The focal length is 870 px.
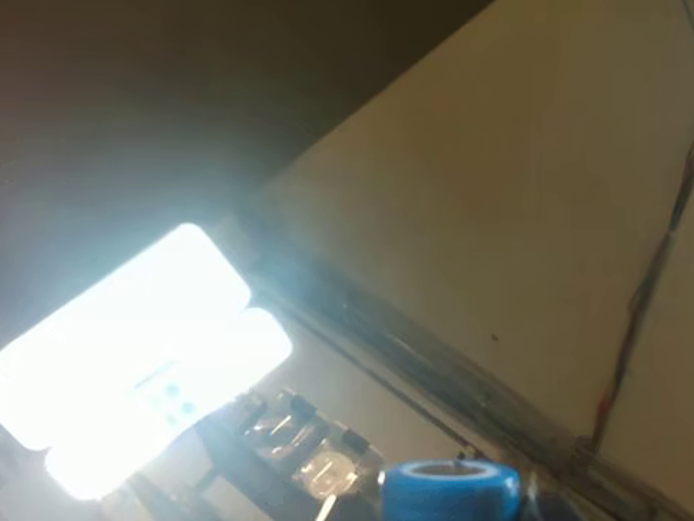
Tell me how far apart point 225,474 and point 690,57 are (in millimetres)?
981

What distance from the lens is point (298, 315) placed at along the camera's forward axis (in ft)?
6.204

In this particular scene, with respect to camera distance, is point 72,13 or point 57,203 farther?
point 57,203

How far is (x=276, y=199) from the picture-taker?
187.5 centimetres

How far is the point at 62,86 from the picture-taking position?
29.89 inches

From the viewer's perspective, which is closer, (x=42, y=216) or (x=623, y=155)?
(x=42, y=216)

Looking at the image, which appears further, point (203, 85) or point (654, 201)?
point (654, 201)

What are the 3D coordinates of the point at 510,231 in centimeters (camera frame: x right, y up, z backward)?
(29.0, 5.3, -153.6)

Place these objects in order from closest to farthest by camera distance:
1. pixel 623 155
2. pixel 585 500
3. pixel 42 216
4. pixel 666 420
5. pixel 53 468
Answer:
pixel 53 468 → pixel 42 216 → pixel 623 155 → pixel 666 420 → pixel 585 500

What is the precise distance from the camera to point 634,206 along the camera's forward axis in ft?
4.490

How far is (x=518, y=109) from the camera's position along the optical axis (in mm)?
1406

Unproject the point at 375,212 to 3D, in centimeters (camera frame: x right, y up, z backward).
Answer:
(5.6, 9.4, -171.4)

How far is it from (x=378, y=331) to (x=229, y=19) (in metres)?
1.072

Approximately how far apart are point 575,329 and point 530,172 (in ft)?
1.026

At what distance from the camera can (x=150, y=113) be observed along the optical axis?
2.737ft

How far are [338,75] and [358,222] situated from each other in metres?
0.798

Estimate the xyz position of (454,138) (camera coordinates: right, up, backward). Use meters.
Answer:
(0.186, 0.212, -1.510)

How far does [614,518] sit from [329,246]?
31.44 inches

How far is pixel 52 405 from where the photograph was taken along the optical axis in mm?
710

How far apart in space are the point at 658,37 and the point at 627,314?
480mm

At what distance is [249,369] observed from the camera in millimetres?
729

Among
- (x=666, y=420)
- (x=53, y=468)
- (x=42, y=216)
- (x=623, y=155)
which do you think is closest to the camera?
(x=53, y=468)

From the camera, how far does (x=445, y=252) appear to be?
1.650 meters
